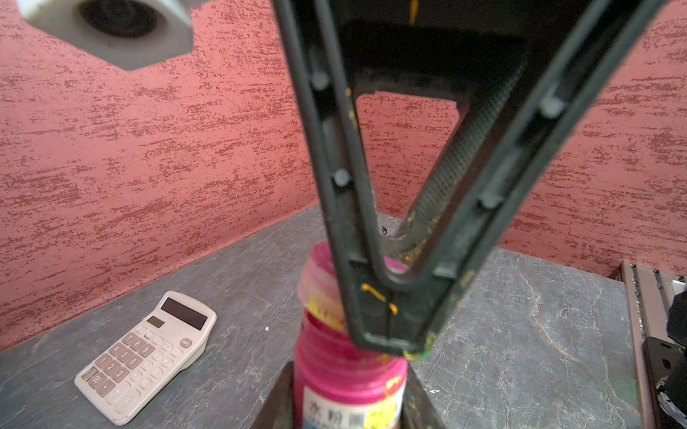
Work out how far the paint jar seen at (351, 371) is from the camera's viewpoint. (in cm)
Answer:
approx. 6.4 cm
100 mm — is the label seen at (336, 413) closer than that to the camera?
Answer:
yep
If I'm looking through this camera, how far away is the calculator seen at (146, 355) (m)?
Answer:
approx. 0.364 m
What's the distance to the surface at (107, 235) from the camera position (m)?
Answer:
approx. 0.506 m
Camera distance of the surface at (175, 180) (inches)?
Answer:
approx. 22.4 in
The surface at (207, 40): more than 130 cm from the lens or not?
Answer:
nope
